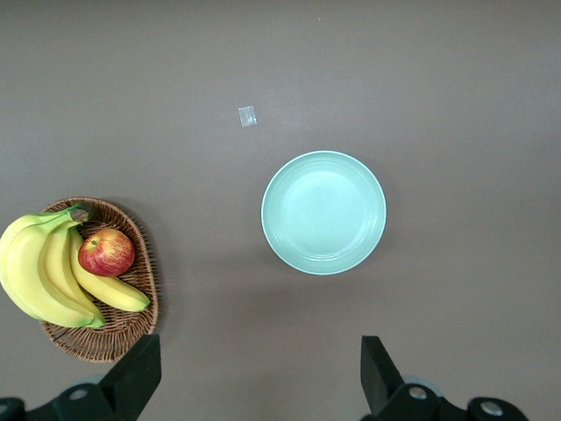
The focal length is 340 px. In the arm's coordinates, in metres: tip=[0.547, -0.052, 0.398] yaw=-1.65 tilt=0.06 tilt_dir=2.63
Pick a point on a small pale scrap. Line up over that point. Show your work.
Small pale scrap: at (248, 118)
Spot straight below the gripper: (283, 217)
Error right in the picture ≈ -0.054 m
Error up in the picture ≈ 0.159 m
Picture right, in the arm's axes = (cos(yaw), sin(yaw)) = (cos(-1.65), sin(-1.65)) = (-0.079, -0.997)
Picture up, in the arm's axes = (-sin(yaw), cos(yaw)) = (0.997, -0.079)
Move = error right × picture right + error up × picture up = -0.054 × (-0.079, -0.997) + 0.159 × (0.997, -0.079) = (0.163, 0.041) m
Goal = tip + move = (0.547, -0.052) + (0.163, 0.041) = (0.710, -0.011) m
Distance to move = √(0.163² + 0.041²) = 0.168 m
Lined up before moving (within 0.02 m)? 0.168 ≥ 0.02, so no
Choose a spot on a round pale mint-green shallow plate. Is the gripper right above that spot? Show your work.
Round pale mint-green shallow plate: at (324, 201)
Spot straight below the gripper: (283, 217)
Error right in the picture ≈ 0.067 m
Error up in the picture ≈ 0.024 m
Picture right, in the arm's axes = (cos(yaw), sin(yaw)) = (cos(-1.65), sin(-1.65)) = (-0.079, -0.997)
Picture up, in the arm's axes = (-sin(yaw), cos(yaw)) = (0.997, -0.079)
Move = error right × picture right + error up × picture up = 0.067 × (-0.079, -0.997) + 0.024 × (0.997, -0.079) = (0.019, -0.069) m
Goal = tip + move = (0.547, -0.052) + (0.019, -0.069) = (0.566, -0.121) m
Distance to move = √(0.019² + (-0.069)²) = 0.072 m
Lined up (within 0.02 m)? 0.072 ≥ 0.02, so no
